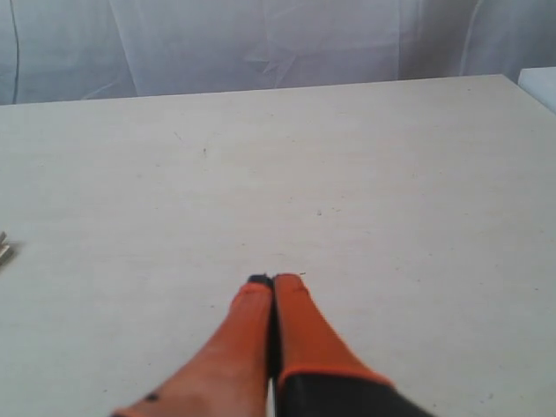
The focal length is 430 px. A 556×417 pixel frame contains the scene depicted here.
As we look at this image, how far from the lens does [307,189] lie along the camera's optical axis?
0.451 m

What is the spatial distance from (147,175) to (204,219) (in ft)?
0.376

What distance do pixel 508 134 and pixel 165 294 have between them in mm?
425

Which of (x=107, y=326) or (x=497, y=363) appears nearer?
(x=497, y=363)

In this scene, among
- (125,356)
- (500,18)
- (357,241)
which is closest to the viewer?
(125,356)

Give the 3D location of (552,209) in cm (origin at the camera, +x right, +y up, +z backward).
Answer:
(25.2, -0.1, -40.5)

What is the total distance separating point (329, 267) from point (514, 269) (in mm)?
146

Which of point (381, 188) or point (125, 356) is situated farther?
point (381, 188)

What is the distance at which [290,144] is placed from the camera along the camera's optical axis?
527 millimetres

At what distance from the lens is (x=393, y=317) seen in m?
0.322

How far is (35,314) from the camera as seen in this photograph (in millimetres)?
344

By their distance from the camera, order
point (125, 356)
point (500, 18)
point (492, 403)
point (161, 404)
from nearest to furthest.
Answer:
point (161, 404), point (492, 403), point (125, 356), point (500, 18)

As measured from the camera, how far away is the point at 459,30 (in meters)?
0.694

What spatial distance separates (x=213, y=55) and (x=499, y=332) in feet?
1.973

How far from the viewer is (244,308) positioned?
0.096m

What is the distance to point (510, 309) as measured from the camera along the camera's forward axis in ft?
1.057

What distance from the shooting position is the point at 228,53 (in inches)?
28.43

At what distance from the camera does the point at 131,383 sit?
0.294 metres

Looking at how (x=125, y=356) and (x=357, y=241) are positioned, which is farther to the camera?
(x=357, y=241)

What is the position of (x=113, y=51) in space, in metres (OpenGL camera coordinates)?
(-0.279, 0.266, -0.730)

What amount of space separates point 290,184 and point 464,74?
462 millimetres

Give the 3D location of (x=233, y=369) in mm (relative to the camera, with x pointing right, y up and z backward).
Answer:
(-7, -27, -74)

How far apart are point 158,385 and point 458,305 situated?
0.219 m
